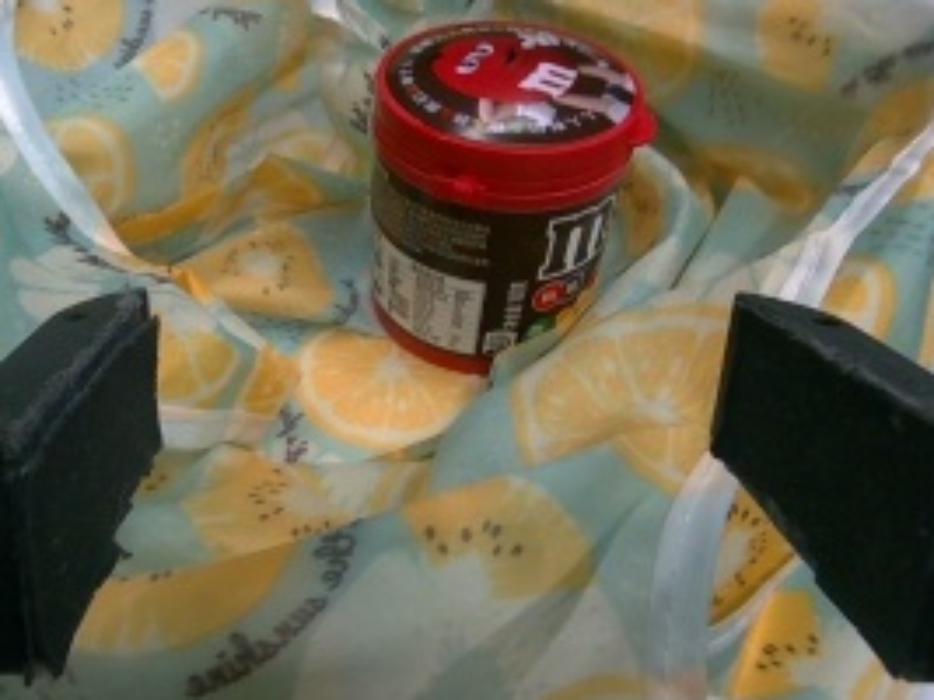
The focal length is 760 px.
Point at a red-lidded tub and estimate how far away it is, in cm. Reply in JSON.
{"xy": [512, 120], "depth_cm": 16.7}
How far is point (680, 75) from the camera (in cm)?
22.7
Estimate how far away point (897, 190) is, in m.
0.158
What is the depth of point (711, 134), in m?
0.228
